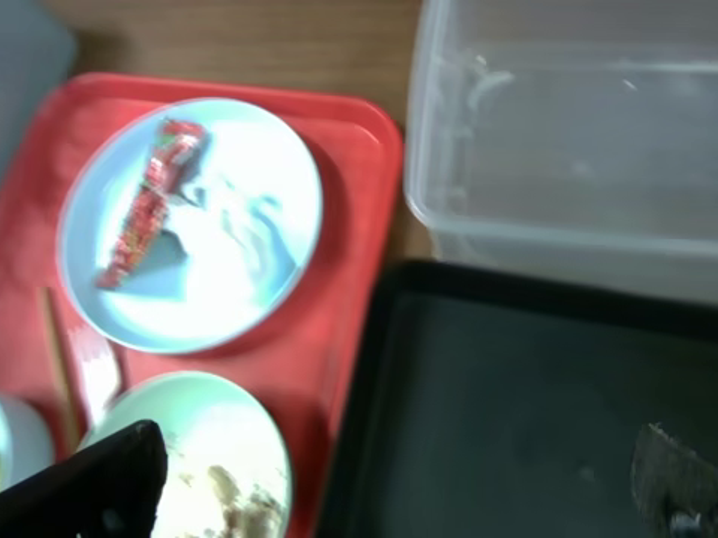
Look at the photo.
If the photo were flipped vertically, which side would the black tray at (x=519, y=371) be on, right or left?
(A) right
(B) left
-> A
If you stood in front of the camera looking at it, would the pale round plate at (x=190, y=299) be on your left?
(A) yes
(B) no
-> B
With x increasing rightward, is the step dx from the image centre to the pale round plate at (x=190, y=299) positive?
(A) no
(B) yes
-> A
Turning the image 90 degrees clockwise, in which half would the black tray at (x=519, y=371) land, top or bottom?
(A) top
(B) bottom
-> B
